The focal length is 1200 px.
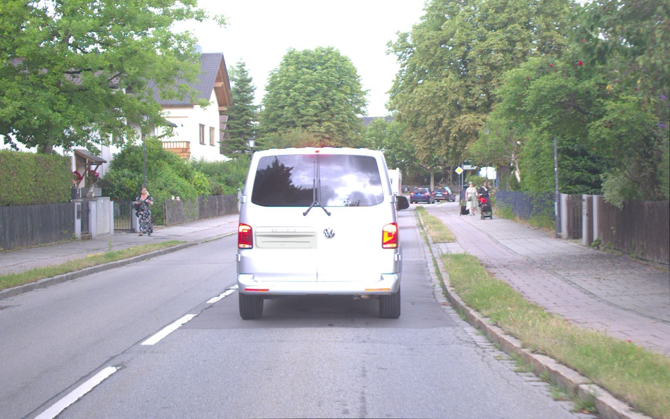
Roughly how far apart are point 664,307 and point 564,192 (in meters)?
20.7

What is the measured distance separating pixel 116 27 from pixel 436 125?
36535 mm

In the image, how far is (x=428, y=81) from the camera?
66240mm

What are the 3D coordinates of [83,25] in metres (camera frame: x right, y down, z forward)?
(-5.87, -4.20, 28.19)

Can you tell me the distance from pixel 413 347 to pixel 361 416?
12.2 ft

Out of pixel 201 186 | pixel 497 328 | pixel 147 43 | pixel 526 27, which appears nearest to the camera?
pixel 497 328

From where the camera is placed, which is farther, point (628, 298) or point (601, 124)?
point (601, 124)

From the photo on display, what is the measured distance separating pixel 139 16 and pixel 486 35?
34.0m

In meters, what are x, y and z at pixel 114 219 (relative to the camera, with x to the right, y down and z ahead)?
(-6.59, 0.43, 36.05)

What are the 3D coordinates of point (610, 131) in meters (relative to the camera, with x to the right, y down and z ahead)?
(4.50, -1.19, 19.39)

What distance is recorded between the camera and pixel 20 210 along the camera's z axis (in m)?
28.1

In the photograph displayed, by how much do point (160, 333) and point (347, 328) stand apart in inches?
78.2

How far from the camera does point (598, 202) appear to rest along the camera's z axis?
26.5 metres

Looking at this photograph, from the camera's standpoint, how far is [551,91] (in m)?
19.3

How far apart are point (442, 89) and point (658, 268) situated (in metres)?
42.8

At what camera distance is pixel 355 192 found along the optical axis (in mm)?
12733

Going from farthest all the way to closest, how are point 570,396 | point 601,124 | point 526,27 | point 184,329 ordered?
point 526,27 > point 601,124 > point 184,329 > point 570,396

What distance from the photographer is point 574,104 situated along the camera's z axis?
2059 centimetres

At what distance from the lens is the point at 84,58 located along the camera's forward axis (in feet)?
99.9

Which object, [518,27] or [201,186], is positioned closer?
[201,186]

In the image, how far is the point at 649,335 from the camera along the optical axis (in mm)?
11058

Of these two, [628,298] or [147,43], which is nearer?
[628,298]

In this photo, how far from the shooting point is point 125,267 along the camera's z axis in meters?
23.7
